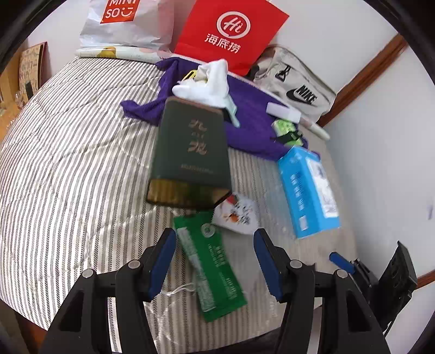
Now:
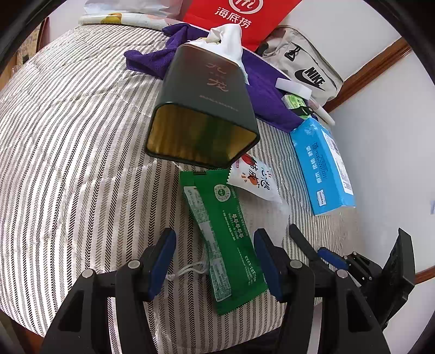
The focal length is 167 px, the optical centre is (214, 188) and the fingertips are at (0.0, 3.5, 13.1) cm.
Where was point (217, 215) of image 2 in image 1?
[204, 248]
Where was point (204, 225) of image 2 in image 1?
[193, 256]
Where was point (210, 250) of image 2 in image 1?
[198, 275]
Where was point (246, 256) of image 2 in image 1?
[227, 278]
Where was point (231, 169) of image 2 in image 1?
[214, 211]
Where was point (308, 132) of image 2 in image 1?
[293, 161]
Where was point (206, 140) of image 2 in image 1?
[194, 189]
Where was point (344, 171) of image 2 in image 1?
[329, 194]
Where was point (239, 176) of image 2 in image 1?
[222, 216]
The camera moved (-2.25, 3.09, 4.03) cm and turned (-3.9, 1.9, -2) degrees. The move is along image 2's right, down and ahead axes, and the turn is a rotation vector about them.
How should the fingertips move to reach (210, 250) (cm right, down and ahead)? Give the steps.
Same point in image 1: (198, 275)
Lens distortion: too large to triangulate
Estimated depth ≈ 12.1 cm
Right of the camera ≈ -0.3 cm
Down from the camera ≈ 4.7 cm
Offset = (right, down, depth) − fingertips = (-0.3, 4.7, 12.1) − (0.0, 3.5, 13.1) = (-0.3, 1.2, -1.0) cm
Would the fingertips close on that exact spot? yes
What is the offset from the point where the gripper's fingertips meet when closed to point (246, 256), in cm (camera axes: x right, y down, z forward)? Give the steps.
Same point in image 1: (227, 278)
Lens distortion: large, but it mostly cancels out here
Corrected for the turn = (227, 278) rotated by (3.9, -1.9, 2) degrees = (218, 264)
Parallax in x = 218 − 246 = -28 px
Pixels from centre = 218 − 214 = 4 px
Depth = (focal length × move right − pixels from centre × move ahead) ÷ parallax = (167 × (-2.25) − 4 × 4.03) ÷ (-28) = (-375.75 − 16.12) ÷ (-28) = -391.87 ÷ (-28) = 14.0 cm
Right of the camera ≈ 2.8 cm
Down from the camera ≈ 6.1 cm
Offset = (right, down, depth) − fingertips = (2.8, 6.1, 14.0) − (0.0, 3.5, 13.1) = (2.8, 2.6, 0.9) cm
Would the fingertips close on that exact spot? no
